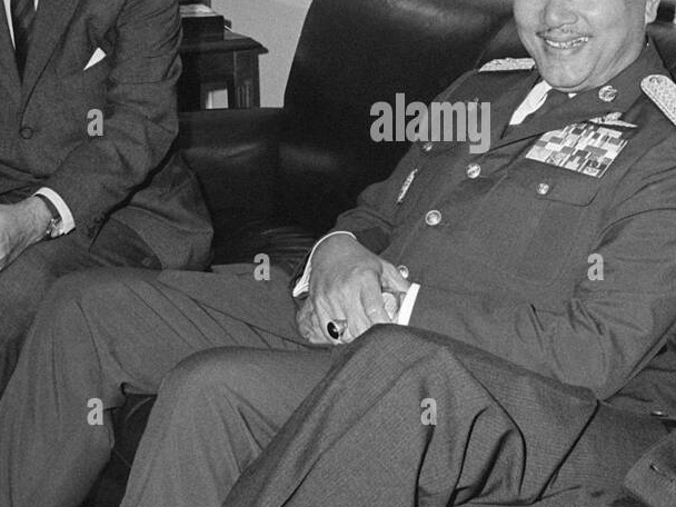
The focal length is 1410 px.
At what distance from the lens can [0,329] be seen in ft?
7.24

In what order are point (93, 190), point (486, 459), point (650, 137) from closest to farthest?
point (486, 459) < point (650, 137) < point (93, 190)

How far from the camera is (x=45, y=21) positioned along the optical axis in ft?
7.97

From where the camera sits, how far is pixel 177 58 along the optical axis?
2530 millimetres

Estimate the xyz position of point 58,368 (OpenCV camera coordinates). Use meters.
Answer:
(-0.38, 0.16, 1.98)

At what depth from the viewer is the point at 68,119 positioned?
2.46 meters

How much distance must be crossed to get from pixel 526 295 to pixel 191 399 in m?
0.45

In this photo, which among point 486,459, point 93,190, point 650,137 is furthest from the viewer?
point 93,190

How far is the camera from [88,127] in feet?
8.11

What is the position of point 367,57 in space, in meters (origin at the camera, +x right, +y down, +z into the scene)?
(0.06, -0.37, 2.67)

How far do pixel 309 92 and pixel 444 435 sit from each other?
148cm

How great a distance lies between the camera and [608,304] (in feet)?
5.57

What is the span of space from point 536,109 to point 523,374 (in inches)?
23.3

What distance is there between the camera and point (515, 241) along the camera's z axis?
6.11ft

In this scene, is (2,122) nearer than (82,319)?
No

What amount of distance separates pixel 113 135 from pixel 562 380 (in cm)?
102

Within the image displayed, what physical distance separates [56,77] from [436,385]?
1.25m

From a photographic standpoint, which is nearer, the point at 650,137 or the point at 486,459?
the point at 486,459

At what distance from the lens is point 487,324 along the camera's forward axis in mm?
1751

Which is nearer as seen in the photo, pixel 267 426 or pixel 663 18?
pixel 267 426

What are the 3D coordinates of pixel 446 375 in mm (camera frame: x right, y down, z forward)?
(110, 123, 1438)

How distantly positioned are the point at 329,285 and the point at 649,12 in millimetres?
581

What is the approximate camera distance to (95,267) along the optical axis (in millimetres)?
2257
